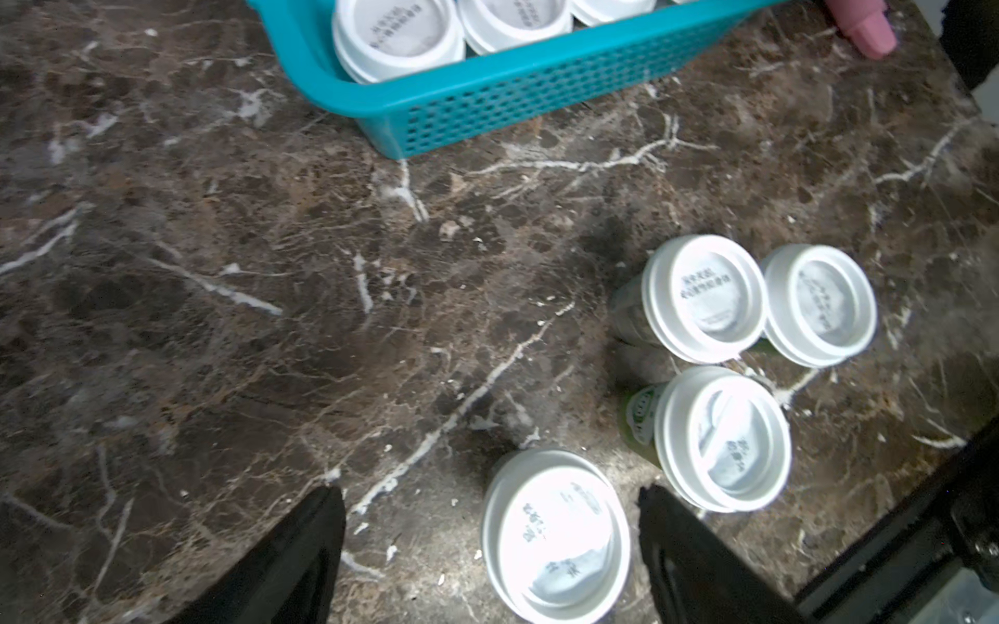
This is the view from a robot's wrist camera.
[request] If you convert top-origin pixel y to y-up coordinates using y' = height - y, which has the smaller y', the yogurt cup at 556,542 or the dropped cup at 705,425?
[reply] The yogurt cup
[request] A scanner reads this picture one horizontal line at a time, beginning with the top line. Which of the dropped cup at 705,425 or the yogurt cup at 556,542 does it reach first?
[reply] The dropped cup
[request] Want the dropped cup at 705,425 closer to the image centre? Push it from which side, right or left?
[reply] Right
